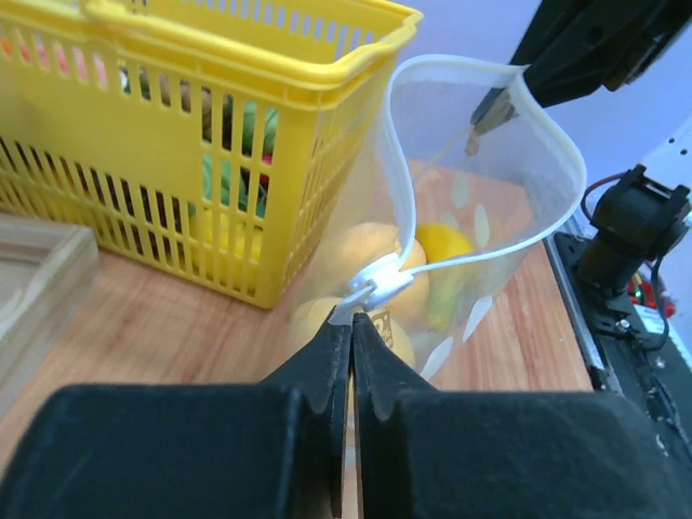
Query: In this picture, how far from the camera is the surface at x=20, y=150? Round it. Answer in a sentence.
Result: The depth of the surface at x=20, y=150 is 36 centimeters.
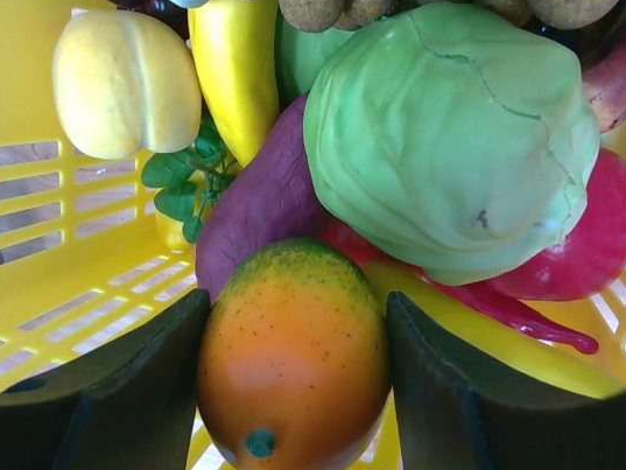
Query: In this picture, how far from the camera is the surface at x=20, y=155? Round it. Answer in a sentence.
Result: The depth of the surface at x=20, y=155 is 20 centimeters.
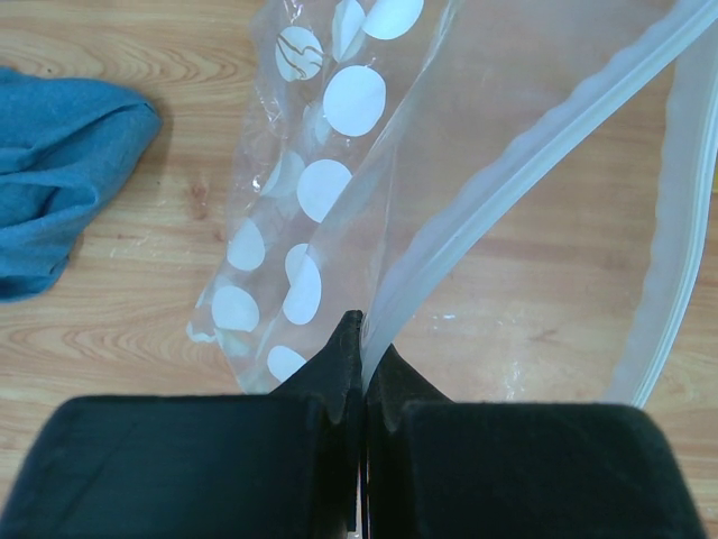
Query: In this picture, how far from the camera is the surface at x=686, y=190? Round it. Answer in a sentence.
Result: The depth of the surface at x=686, y=190 is 32 centimeters.
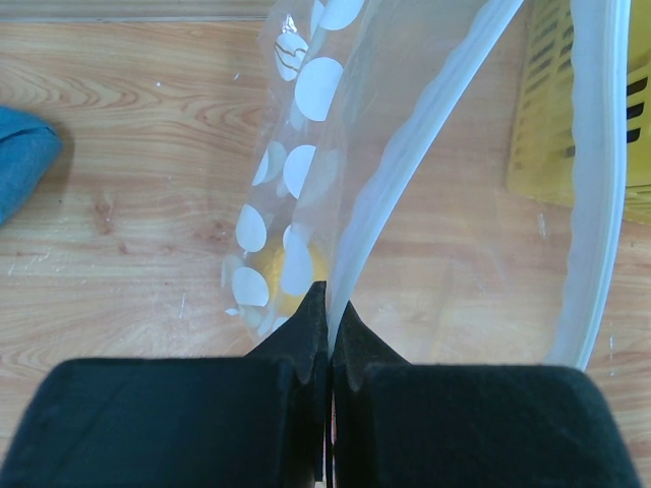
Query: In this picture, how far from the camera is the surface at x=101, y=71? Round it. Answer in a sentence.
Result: The depth of the surface at x=101, y=71 is 32 centimeters.
